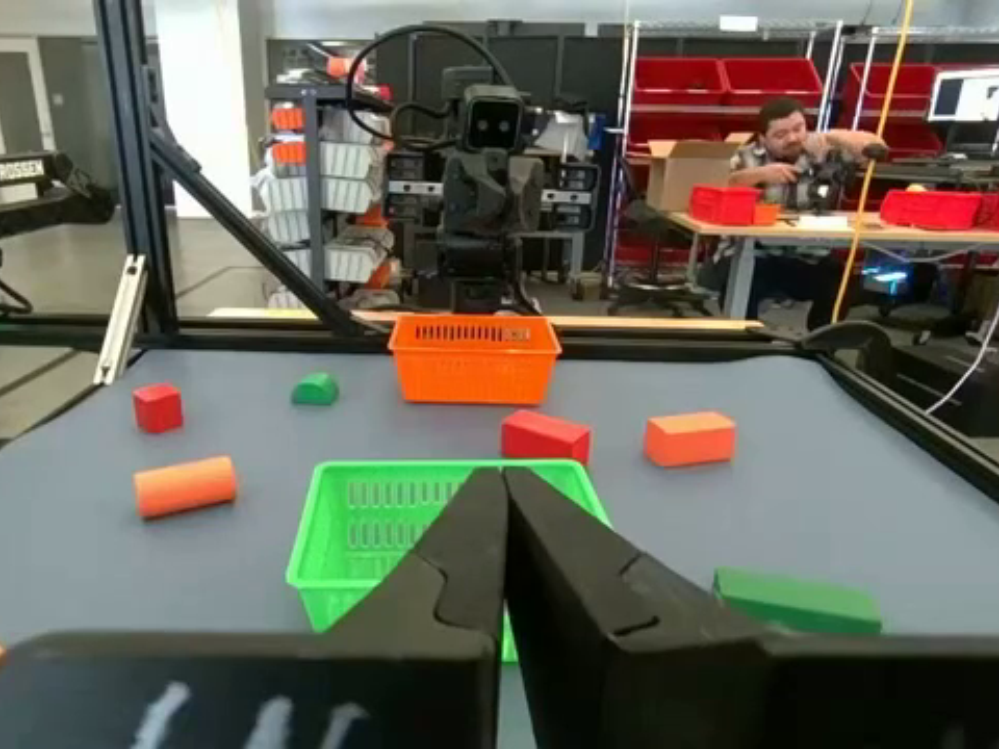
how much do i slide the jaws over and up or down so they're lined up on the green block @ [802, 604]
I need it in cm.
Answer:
Right by 17.6 centimeters, down by 17.2 centimeters.
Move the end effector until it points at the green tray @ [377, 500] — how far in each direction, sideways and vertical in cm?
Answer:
Left by 4.4 centimeters, down by 14.4 centimeters.
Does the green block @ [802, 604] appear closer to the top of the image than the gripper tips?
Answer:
No.
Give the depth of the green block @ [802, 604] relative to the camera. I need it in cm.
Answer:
34.0 centimeters.
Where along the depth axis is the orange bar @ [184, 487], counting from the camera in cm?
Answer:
42.8 centimeters.
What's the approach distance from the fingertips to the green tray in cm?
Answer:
23.8 centimeters.
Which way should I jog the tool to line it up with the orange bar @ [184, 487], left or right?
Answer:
Left.
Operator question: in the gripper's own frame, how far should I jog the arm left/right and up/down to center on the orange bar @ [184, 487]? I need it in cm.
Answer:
Left by 17.1 centimeters, down by 16.1 centimeters.
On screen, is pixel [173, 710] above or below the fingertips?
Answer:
Below.
